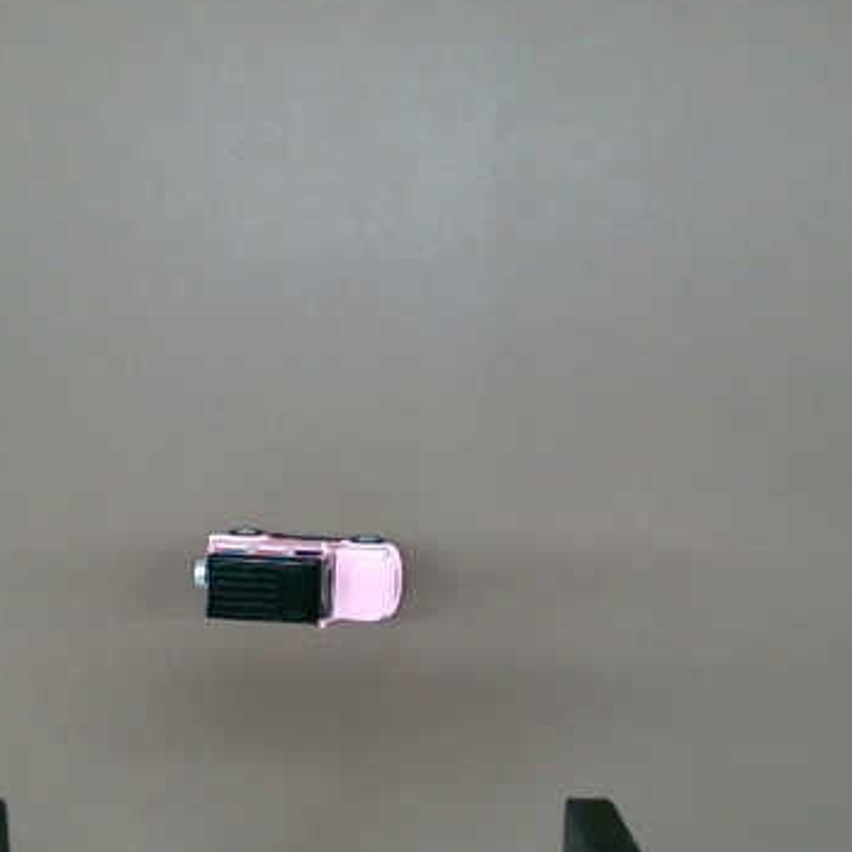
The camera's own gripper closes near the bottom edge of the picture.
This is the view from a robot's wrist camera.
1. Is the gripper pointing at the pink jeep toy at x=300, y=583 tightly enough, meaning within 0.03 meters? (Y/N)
N
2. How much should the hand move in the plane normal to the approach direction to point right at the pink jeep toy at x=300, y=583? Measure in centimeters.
It's 2.0 centimeters to the left and 4.8 centimeters down in the gripper's frame.
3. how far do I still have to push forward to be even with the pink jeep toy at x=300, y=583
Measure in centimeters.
41.3 centimeters more.
